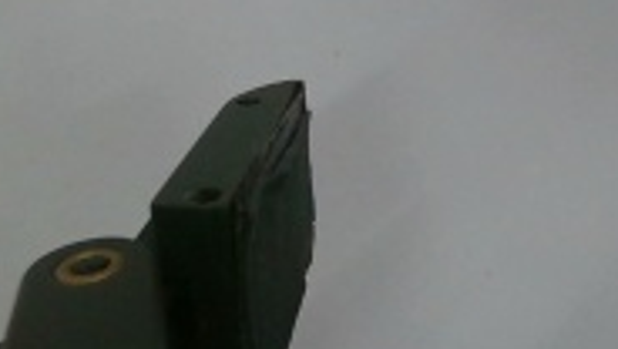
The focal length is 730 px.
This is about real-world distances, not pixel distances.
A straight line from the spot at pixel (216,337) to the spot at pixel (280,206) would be 0.02 m long.
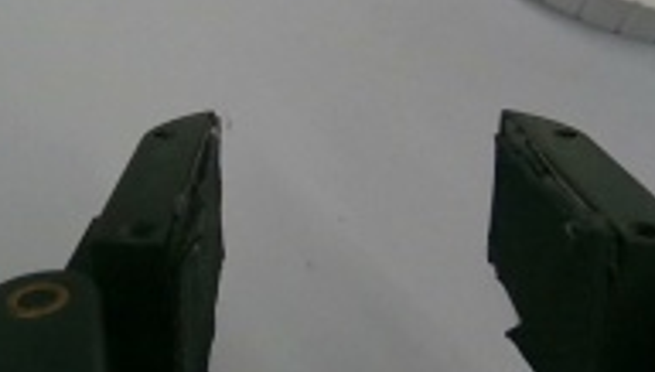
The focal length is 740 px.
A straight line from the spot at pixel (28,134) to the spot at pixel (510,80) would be 0.13 m long.
